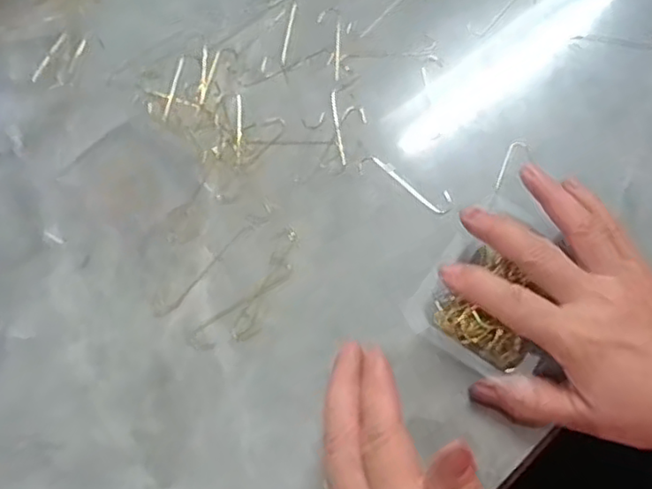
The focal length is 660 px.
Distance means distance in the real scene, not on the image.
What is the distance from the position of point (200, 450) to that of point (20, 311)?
127 millimetres

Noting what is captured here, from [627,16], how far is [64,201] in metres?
0.375

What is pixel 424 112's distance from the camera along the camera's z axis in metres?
0.420

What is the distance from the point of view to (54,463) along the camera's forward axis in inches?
14.67

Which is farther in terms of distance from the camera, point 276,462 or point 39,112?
point 39,112

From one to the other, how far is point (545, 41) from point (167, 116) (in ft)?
0.821

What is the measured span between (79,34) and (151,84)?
0.212ft

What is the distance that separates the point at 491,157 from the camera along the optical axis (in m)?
0.400

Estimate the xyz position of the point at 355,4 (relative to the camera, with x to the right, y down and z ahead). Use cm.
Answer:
(2.2, -16.8, 45.9)

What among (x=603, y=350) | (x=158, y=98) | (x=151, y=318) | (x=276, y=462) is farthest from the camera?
(x=158, y=98)

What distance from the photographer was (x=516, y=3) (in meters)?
0.442

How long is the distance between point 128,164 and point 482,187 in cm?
21.3

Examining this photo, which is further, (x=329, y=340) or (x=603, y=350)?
(x=329, y=340)

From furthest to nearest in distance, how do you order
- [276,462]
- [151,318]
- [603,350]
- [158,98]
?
[158,98] > [151,318] > [276,462] > [603,350]

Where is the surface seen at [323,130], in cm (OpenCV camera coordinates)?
(0.1, -7.3, 42.7)

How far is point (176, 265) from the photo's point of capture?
403mm

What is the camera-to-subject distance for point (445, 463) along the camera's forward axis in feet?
0.864

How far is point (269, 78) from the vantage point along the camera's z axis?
446mm

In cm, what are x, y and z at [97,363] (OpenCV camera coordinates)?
(-11.2, 6.0, 39.0)

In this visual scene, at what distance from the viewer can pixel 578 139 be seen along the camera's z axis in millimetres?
398

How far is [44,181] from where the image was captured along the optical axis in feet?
1.428

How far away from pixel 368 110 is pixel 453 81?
5.9cm

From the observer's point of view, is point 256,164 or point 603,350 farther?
point 256,164
